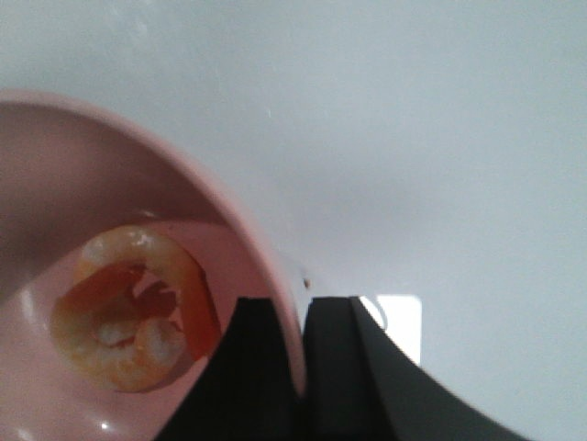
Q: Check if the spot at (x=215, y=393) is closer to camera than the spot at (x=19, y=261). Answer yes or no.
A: yes
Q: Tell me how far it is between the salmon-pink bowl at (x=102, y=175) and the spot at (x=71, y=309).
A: 5.0 cm
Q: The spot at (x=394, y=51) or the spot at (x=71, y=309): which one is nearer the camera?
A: the spot at (x=71, y=309)
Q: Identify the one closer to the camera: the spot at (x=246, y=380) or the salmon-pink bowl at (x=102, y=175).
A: the spot at (x=246, y=380)
